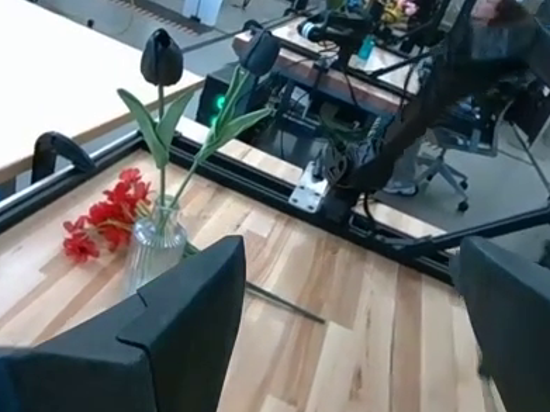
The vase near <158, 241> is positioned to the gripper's left.
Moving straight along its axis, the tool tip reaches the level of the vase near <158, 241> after 33.9 cm.
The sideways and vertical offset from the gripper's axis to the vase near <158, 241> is 18.1 cm left and 17.1 cm down.
